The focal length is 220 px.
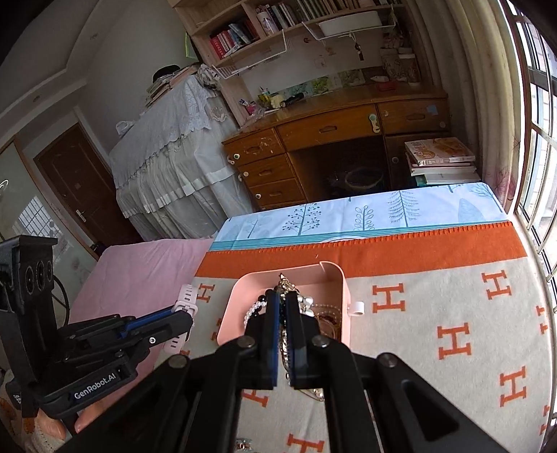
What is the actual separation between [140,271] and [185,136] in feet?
2.700

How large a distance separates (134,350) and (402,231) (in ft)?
1.268

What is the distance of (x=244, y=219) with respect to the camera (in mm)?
570

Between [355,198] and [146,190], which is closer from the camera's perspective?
[355,198]

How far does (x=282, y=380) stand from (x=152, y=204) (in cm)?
171.9

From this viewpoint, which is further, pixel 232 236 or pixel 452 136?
pixel 452 136

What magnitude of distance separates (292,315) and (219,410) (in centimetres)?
5.9

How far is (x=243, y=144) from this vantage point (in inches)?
44.59

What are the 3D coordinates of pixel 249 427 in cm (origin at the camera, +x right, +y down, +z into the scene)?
(-3.9, 25.9, 19.6)

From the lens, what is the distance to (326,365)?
65 millimetres

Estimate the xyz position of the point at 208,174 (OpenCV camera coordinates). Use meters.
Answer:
(-0.414, -0.311, 1.248)

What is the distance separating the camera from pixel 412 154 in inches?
25.39

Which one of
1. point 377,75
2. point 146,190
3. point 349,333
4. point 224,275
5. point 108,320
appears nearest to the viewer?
point 108,320

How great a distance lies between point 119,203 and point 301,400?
2419mm

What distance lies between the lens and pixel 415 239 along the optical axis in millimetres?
307

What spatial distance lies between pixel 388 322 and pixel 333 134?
0.904 meters

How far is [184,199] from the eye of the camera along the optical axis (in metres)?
1.444

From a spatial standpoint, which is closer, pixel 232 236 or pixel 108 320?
pixel 108 320

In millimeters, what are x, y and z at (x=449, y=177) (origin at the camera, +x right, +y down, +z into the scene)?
(588, -181, 582)

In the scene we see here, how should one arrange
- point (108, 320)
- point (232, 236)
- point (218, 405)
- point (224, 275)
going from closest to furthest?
point (218, 405)
point (108, 320)
point (224, 275)
point (232, 236)

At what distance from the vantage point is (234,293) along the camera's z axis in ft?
1.089

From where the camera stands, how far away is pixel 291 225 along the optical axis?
0.468 m

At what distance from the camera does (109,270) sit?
1.145 m
